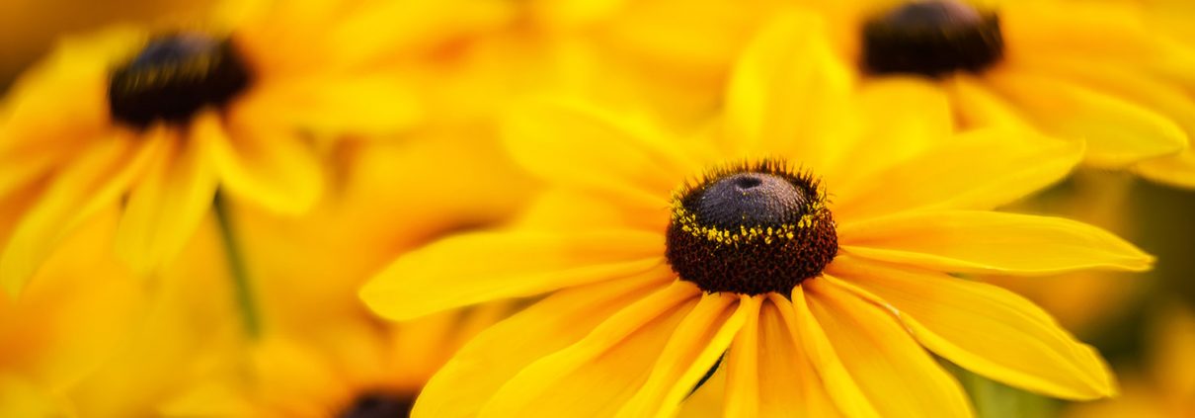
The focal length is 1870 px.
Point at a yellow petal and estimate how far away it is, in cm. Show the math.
Position in the image: (991, 244)
Endpoints: (837, 232), (1151, 258)
Apparent span = √((1151 − 837)² + (258 − 232)²) = 315 px
Actual span ≈ 3.4 cm
Depth = focal length × actual span / apparent span = 1870 × 3.4 / 315 = 20.2 cm
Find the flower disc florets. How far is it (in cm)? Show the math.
Position in the image: (751, 229)
Endpoints: (667, 236), (833, 222)
Apparent span = √((833 − 667)² + (236 − 222)²) = 167 px
Actual span ≈ 1.8 cm
Depth = focal length × actual span / apparent span = 1870 × 1.8 / 167 = 20.2 cm
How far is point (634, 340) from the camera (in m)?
0.203
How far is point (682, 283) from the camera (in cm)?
20.7
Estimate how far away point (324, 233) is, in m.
0.284
